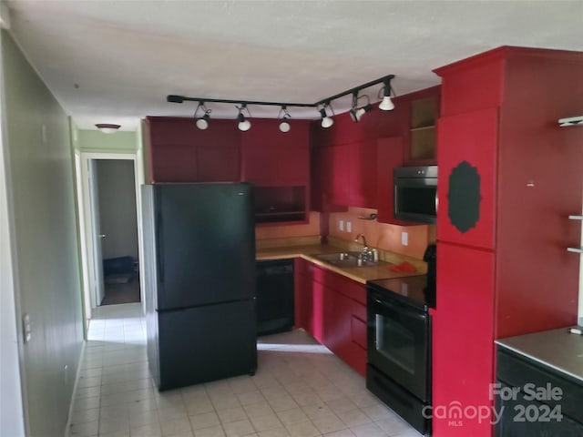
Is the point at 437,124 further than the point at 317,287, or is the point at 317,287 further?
the point at 317,287

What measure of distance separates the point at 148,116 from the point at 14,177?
2.56 metres

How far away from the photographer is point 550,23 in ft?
5.82

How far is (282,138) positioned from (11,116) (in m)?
3.08

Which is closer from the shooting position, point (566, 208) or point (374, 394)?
point (566, 208)

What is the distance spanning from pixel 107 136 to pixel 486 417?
501 centimetres

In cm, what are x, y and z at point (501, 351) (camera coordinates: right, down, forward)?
(106, 67, 220)

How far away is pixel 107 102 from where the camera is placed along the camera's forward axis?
343 cm

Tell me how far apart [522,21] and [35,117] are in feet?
7.84

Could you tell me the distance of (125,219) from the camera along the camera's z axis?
7.23 meters

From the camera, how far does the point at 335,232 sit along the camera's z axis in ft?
16.7

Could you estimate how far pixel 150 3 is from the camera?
59.7 inches

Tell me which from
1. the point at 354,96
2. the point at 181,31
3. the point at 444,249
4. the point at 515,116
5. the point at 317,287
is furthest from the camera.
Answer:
the point at 317,287

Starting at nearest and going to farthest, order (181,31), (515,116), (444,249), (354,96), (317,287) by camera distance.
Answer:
(181,31)
(515,116)
(444,249)
(354,96)
(317,287)

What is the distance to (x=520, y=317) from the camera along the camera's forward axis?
228 centimetres

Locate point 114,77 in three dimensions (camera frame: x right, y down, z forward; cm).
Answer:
(-107, -85, 263)

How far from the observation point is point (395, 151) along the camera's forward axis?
3381 mm

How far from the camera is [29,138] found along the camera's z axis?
215cm

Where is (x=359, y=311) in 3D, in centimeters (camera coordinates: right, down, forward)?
(55, 76, 354)

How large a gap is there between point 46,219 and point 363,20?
2.00 metres

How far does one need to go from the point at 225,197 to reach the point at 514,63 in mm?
2171

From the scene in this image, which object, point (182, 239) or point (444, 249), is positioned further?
point (182, 239)

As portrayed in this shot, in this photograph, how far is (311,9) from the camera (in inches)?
62.5
